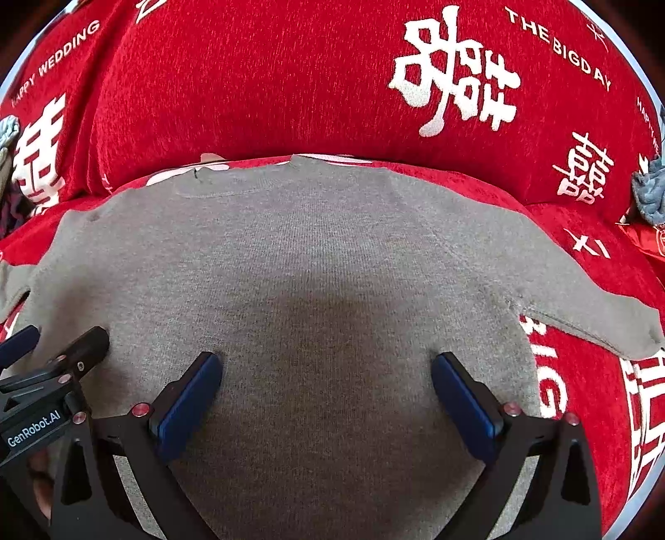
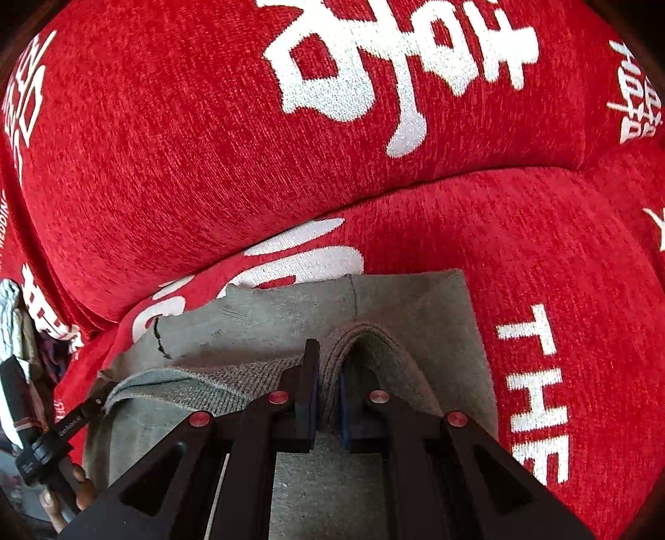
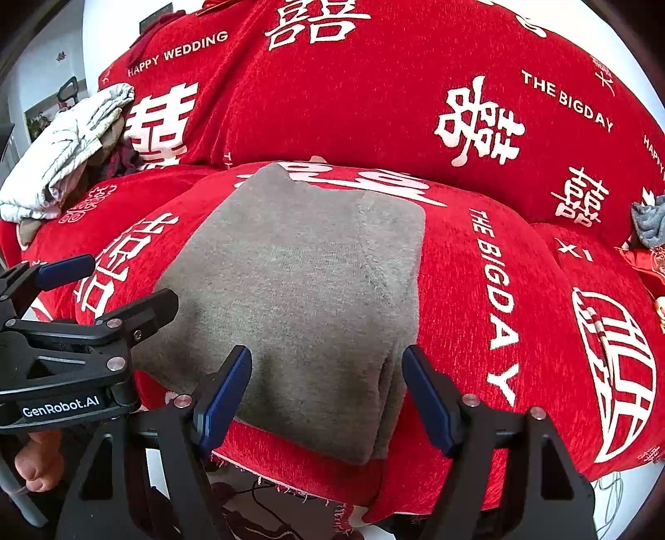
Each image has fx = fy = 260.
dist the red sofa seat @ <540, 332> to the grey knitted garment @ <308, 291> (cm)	23
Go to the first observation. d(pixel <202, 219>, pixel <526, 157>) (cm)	44
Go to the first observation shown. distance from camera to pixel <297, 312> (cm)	13
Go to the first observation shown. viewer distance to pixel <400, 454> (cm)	8
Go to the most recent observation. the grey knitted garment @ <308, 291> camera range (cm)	17
